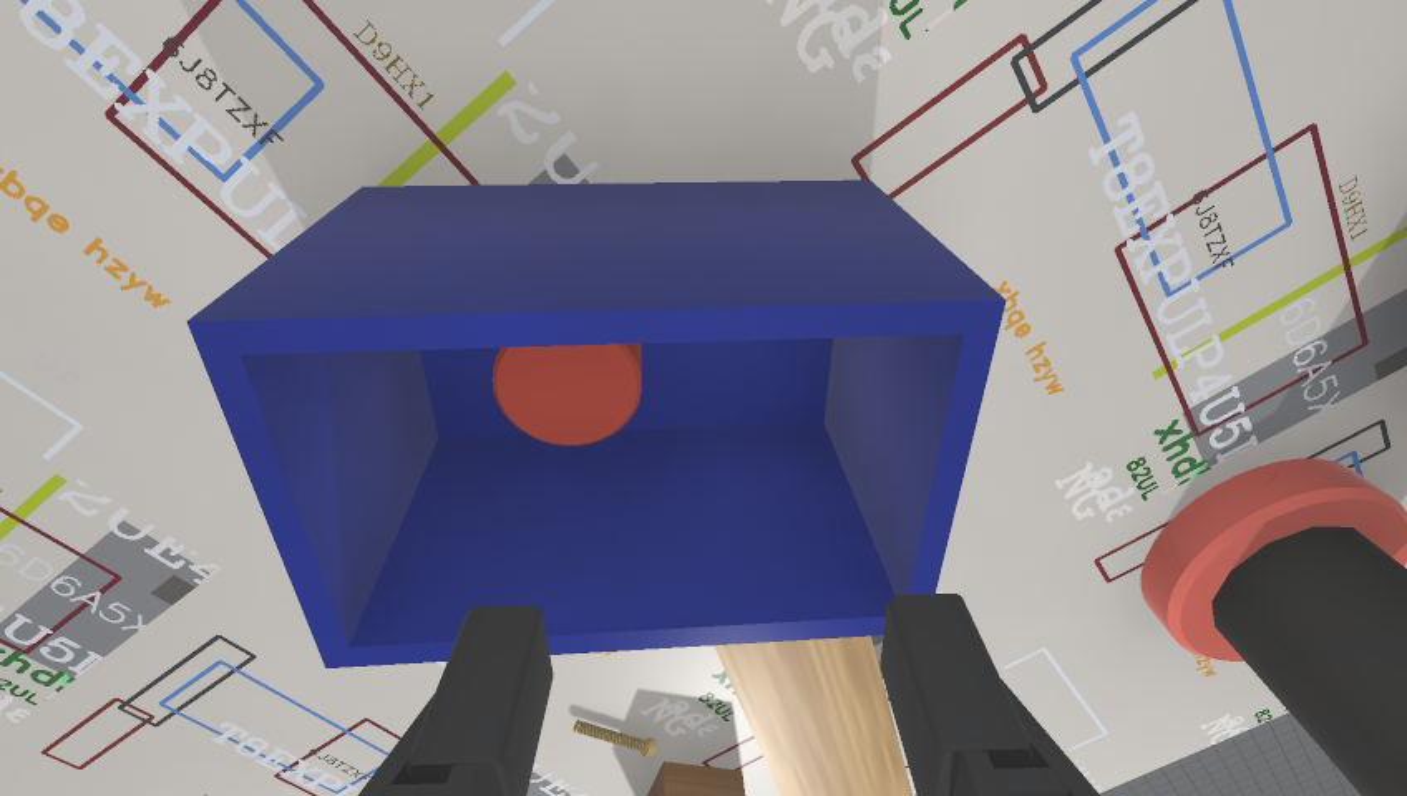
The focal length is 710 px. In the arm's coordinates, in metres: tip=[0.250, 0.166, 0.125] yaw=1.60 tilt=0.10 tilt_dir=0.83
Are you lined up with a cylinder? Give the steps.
Cylinder: pixel (569, 390)
Going straight down, the gripper lands at: (675, 296)
Gap right in the picture ≈ -0.027 m
Gap up in the picture ≈ -0.005 m
Picture right, in the arm's axes = (cos(yaw), sin(yaw)) = (cos(1.60), sin(1.60)) = (-0.029, 1.000)
Picture up, in the arm's axes = (-sin(yaw), cos(yaw)) = (-1.000, -0.029)
Move = gap right · picture right + gap up · picture up = -0.027 · (-0.029, 1.000) + (-0.005) · (-1.000, -0.029) = (0.006, -0.027) m
New position = tip + move = (0.250, 0.166) + (0.006, -0.027) = (0.256, 0.139) m
Length of the move = √(0.006² + (-0.027)²) = 0.028 m
Lined up (within 0.02 m)? 0.028 ≥ 0.02, so no
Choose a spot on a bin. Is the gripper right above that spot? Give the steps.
Bin: pixel (647, 513)
Going straight down, the gripper lands at: (675, 296)
Gap right in the picture ≈ -0.011 m
Gap up in the picture ≈ -0.046 m
Picture right, in the arm's axes = (cos(yaw), sin(yaw)) = (cos(1.60), sin(1.60)) = (-0.029, 1.000)
Picture up, in the arm's axes = (-sin(yaw), cos(yaw)) = (-1.000, -0.029)
Move = gap right · picture right + gap up · picture up = -0.011 · (-0.029, 1.000) + (-0.046) · (-1.000, -0.029) = (0.046, -0.010) m
New position = tip + move = (0.250, 0.166) + (0.046, -0.010) = (0.296, 0.156) m
Length of the move = √(0.046² + (-0.010)²) = 0.047 m
Lined up (within 0.02 m)? 0.047 ≥ 0.02, so no
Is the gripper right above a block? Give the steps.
Block: pixel (818, 715)
Going straight down, the gripper lands at: (675, 296)
Gap right in the picture ≈ 0.040 m
Gap up in the picture ≈ -0.137 m
Picture right, in the arm's axes = (cos(yaw), sin(yaw)) = (cos(1.60), sin(1.60)) = (-0.029, 1.000)
Picture up, in the arm's axes = (-sin(yaw), cos(yaw)) = (-1.000, -0.029)
Move = gap right · picture right + gap up · picture up = 0.040 · (-0.029, 1.000) + (-0.137) · (-1.000, -0.029) = (0.136, 0.044) m
New position = tip + move = (0.250, 0.166) + (0.136, 0.044) = (0.386, 0.210) m
Length of the move = √(0.136² + 0.044²) = 0.143 m
Lined up (within 0.02 m)? 0.143 ≥ 0.02, so no
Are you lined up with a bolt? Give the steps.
Bolt: pixel (618, 738)
Going straight down, the gripper lands at: (675, 296)
Gap right in the picture ≈ -0.035 m
Gap up in the picture ≈ -0.201 m
Picture right, in the arm's axes = (cos(yaw), sin(yaw)) = (cos(1.60), sin(1.60)) = (-0.029, 1.000)
Picture up, in the arm's axes = (-sin(yaw), cos(yaw)) = (-1.000, -0.029)
Move = gap right · picture right + gap up · picture up = -0.035 · (-0.029, 1.000) + (-0.201) · (-1.000, -0.029) = (0.202, -0.029) m
New position = tip + move = (0.250, 0.166) + (0.202, -0.029) = (0.452, 0.137) m
Length of the move = √(0.202² + (-0.029)²) = 0.204 m
Lined up (within 0.02 m)? 0.204 ≥ 0.02, so no
